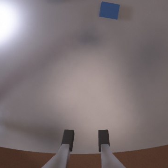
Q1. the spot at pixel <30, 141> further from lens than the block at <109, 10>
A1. yes

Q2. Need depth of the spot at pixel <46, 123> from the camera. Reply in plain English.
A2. Depth: 396 mm.

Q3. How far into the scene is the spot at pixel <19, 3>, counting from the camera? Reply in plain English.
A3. 241 mm or so.

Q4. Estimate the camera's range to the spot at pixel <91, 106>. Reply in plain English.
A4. Depth: 357 mm.

